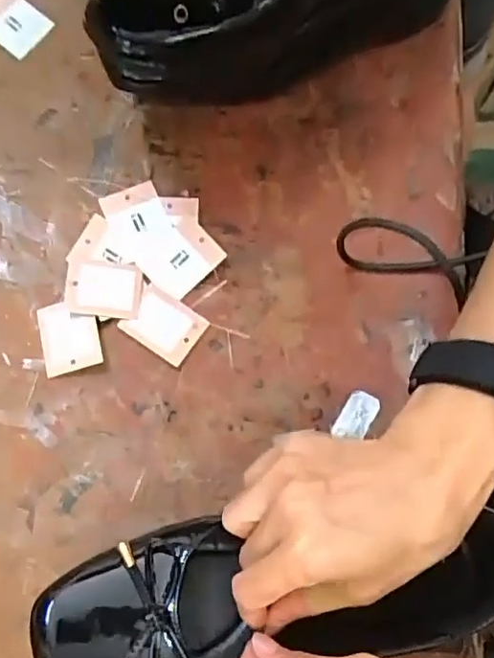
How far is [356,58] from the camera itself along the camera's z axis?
497 mm

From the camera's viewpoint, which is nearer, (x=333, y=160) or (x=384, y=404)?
(x=384, y=404)

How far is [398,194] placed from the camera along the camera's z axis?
0.451m

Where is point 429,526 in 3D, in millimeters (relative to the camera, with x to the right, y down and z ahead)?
(79, 86, 258)

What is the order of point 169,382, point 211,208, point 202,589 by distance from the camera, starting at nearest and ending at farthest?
1. point 202,589
2. point 169,382
3. point 211,208

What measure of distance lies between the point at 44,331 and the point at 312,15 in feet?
0.844

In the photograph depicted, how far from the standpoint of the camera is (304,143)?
0.471 m

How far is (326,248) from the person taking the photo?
0.439m

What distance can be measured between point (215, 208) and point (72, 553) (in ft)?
0.844

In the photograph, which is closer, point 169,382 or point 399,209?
point 169,382

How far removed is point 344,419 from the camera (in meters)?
0.395

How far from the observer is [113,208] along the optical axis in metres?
0.429

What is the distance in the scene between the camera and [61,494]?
14.15 inches

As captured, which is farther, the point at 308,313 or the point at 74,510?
the point at 308,313

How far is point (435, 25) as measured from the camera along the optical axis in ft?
1.668

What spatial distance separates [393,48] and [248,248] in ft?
0.641

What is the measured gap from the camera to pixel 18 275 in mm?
416

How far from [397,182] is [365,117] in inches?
2.43

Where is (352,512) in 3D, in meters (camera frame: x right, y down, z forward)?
(0.046, 0.080, 0.255)

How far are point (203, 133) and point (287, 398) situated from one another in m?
0.206

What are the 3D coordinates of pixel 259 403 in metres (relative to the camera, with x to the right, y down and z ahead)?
(0.008, 0.050, 0.396)

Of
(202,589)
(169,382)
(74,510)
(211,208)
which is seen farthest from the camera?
(211,208)

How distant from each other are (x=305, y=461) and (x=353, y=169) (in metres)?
0.258
